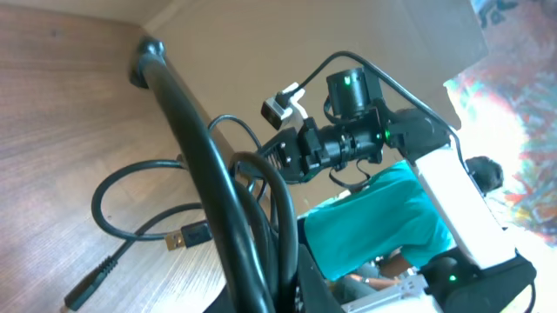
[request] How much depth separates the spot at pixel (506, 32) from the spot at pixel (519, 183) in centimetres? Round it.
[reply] ~34 cm
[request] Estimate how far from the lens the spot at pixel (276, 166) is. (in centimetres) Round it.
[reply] ~36 cm
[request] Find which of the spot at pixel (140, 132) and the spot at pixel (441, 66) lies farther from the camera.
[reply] the spot at pixel (441, 66)
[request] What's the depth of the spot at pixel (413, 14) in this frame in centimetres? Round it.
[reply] ~75 cm
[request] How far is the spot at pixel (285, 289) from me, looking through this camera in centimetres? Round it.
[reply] ~7 cm
